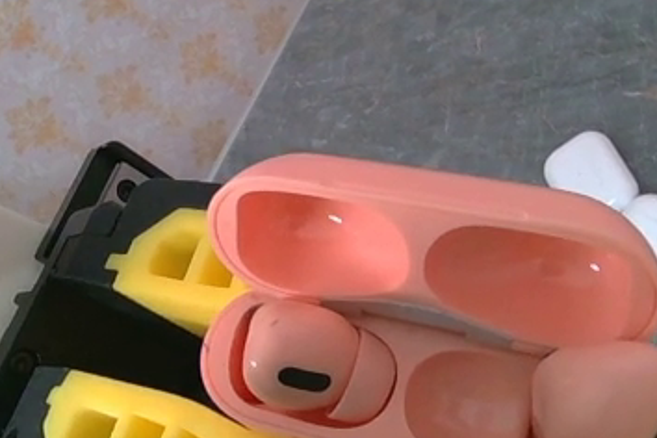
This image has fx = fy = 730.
Input: In the picture, would the salmon-pink earbud near column 309, row 362 be moved right or left to get to the salmon-pink case near column 477, row 275?
1: right 2: left
Output: 1
Input: Does the salmon-pink case near column 477, row 275 need to move down or up in the image so that it reaches the salmon-pink earbud near column 309, row 362?
1: down 2: up
Output: 1
